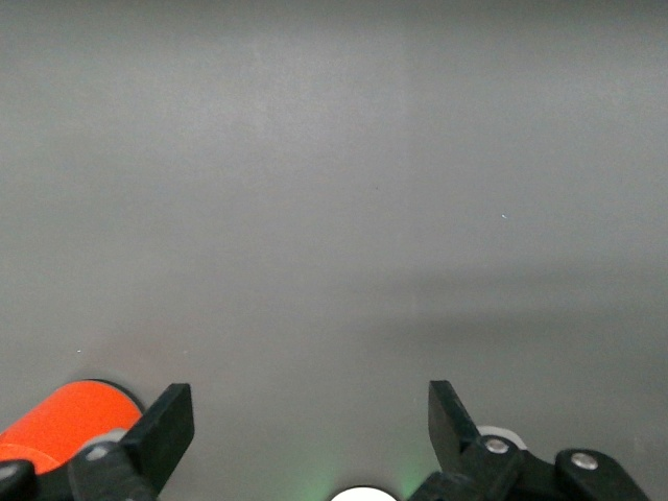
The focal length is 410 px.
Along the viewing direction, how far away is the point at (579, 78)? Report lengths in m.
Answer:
About 0.549 m
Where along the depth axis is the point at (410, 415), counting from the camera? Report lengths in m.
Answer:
About 0.669 m
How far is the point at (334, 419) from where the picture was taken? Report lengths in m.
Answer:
About 0.678 m
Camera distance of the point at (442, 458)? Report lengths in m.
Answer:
About 0.140 m
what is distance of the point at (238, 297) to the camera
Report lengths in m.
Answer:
About 0.641 m
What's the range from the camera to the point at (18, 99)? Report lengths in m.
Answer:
About 0.595 m
